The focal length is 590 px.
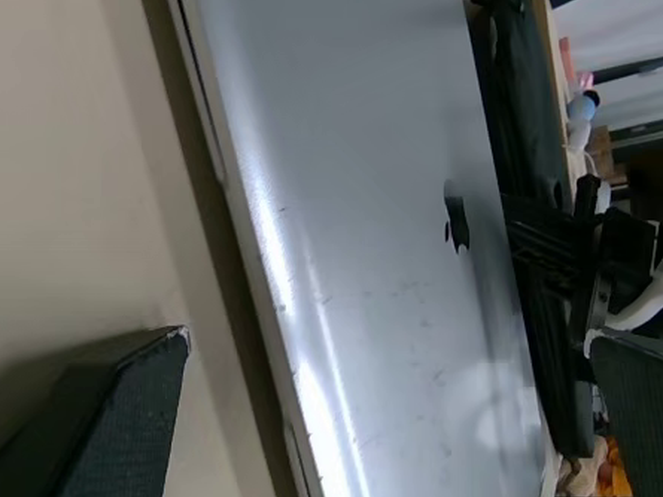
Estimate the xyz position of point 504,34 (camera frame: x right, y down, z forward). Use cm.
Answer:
(10.5, -13.0, 36.6)

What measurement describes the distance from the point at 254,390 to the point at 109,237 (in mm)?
38

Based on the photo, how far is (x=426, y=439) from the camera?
14.4 cm

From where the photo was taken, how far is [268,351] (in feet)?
0.34

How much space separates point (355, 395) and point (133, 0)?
8.3cm

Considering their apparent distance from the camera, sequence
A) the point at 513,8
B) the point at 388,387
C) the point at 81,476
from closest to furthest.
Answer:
1. the point at 81,476
2. the point at 388,387
3. the point at 513,8

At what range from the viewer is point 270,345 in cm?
10.2

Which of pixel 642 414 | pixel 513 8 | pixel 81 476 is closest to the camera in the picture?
pixel 81 476

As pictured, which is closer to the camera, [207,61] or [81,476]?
[81,476]

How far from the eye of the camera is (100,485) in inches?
2.45

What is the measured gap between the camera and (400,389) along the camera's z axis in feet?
0.44

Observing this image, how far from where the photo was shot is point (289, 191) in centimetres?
10.8

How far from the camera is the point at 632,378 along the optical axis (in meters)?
0.09

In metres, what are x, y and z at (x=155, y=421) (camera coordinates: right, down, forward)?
(-0.024, 0.023, 0.077)

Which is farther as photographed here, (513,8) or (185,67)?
(513,8)

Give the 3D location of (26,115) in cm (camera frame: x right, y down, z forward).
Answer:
(-4.3, -1.9, 8.3)

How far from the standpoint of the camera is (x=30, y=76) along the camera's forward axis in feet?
0.28

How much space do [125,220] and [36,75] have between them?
0.98 inches

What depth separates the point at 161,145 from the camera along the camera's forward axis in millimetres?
104

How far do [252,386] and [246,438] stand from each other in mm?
10

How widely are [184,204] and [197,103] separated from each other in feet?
0.06

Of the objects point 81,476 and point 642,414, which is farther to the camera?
point 642,414

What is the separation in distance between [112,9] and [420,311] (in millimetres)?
100
